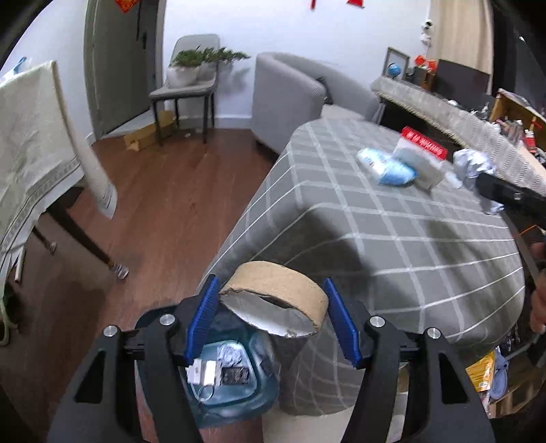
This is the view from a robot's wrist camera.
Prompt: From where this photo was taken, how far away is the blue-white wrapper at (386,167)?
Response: about 8.2 in

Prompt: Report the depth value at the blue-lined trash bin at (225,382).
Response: about 16.7 in

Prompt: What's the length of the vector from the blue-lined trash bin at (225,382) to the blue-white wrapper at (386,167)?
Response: about 22.7 in

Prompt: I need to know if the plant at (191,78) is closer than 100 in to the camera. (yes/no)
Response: yes

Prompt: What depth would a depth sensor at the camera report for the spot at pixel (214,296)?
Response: about 4.2 in

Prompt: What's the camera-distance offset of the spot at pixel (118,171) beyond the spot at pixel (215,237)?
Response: about 10.0 in

